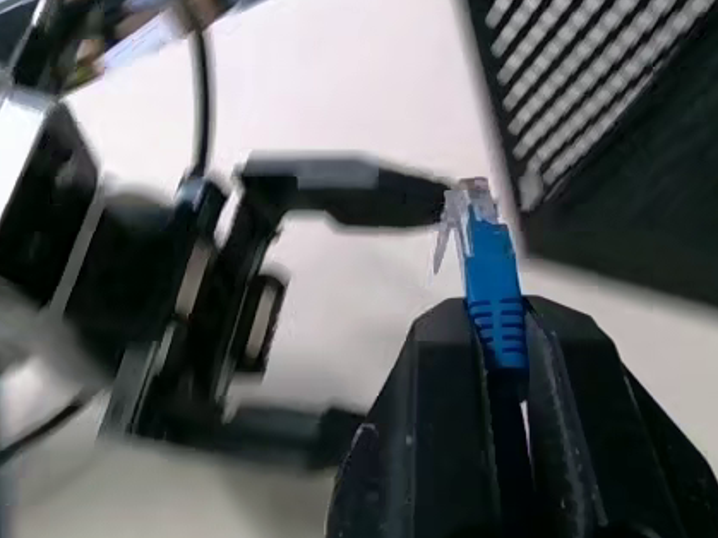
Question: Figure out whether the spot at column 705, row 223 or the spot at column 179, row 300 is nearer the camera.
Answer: the spot at column 179, row 300

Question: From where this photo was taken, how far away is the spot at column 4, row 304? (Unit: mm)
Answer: 158 millimeters

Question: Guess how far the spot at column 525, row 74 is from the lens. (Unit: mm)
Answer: 231 millimeters

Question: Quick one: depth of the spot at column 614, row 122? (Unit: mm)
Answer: 221 millimeters

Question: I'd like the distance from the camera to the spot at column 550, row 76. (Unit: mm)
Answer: 225 millimeters

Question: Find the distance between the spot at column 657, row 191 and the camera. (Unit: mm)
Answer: 230 millimeters

